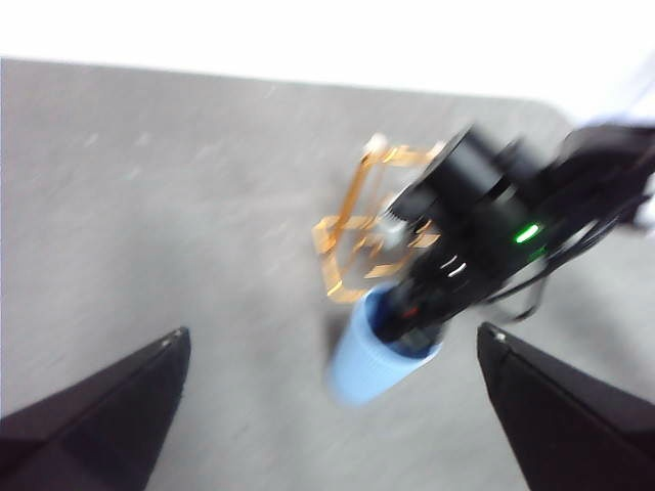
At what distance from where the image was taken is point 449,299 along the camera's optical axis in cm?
34.7

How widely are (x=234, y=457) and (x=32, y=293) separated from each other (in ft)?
0.856

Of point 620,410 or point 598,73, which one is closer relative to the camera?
point 620,410

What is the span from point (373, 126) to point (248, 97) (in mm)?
223

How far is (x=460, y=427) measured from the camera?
0.490 m

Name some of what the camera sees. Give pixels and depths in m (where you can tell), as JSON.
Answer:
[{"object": "cup", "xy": [369, 359], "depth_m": 0.383}, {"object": "rack", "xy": [352, 220]}]

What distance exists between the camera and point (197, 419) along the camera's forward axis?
0.427 m

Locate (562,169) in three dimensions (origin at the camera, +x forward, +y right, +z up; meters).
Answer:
(0.299, 0.145, 0.049)

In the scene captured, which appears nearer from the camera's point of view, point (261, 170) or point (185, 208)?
point (185, 208)

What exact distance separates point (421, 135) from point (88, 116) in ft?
1.785

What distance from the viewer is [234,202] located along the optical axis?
24.64 inches

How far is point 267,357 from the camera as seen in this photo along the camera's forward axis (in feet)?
1.595

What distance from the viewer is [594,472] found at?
8.4 cm

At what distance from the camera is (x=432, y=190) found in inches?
12.82

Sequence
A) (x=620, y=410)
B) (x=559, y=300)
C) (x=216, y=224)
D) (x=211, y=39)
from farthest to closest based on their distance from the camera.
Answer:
(x=211, y=39) > (x=559, y=300) > (x=216, y=224) > (x=620, y=410)

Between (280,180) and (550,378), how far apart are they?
609mm

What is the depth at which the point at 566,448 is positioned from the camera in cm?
9.2

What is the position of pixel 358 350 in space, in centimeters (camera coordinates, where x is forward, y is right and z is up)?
(38.9, 2.0, -8.7)
